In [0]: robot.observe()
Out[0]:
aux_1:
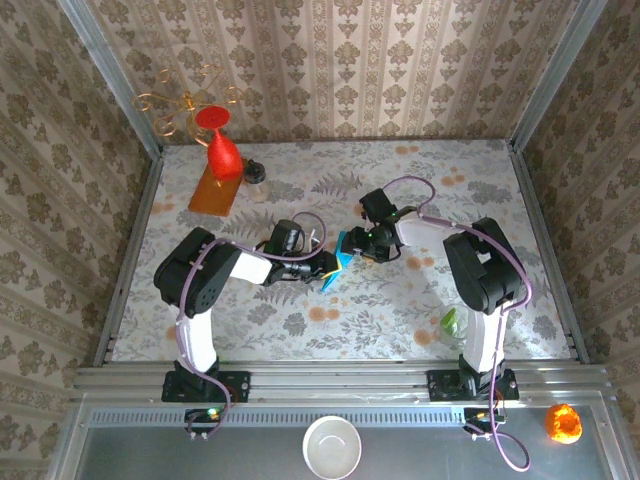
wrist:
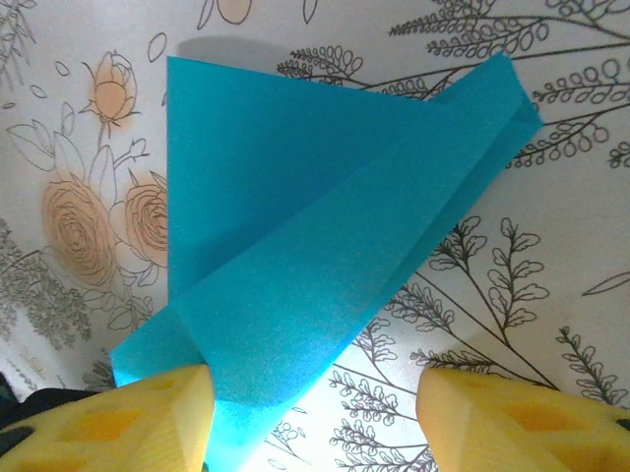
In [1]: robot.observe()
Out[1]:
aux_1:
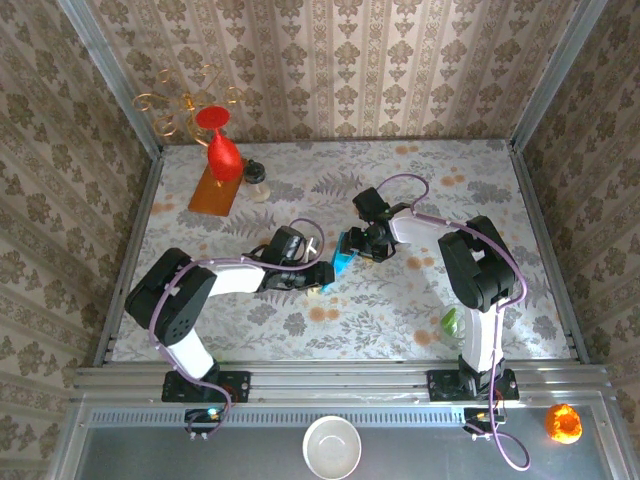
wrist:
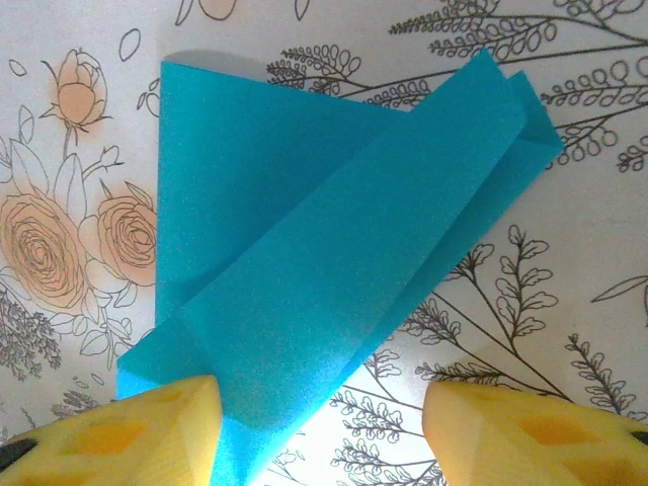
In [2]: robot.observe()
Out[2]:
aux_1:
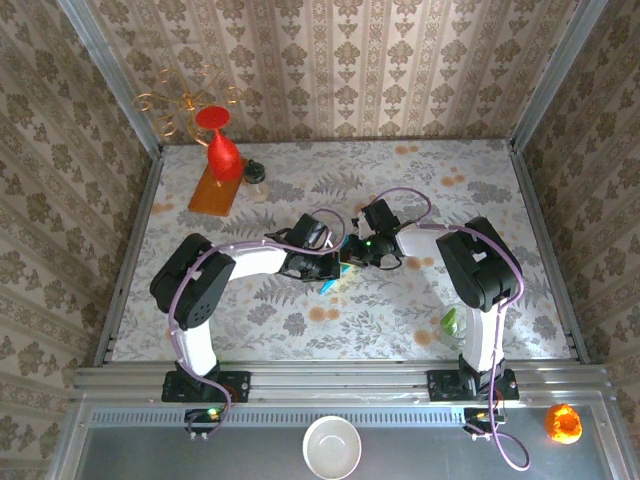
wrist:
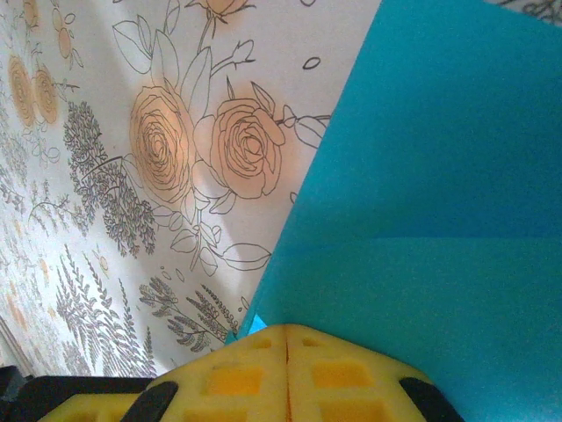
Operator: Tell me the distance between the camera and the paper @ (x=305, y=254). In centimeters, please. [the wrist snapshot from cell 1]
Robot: 8.1
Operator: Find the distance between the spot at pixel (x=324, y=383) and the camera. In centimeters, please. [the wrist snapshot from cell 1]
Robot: 8.5
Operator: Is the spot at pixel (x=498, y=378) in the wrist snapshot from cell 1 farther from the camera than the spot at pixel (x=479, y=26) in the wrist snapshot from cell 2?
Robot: Yes
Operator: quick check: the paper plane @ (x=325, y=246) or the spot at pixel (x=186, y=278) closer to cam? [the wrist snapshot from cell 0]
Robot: paper plane @ (x=325, y=246)
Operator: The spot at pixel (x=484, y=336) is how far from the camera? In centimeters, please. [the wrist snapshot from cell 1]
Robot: 8.0
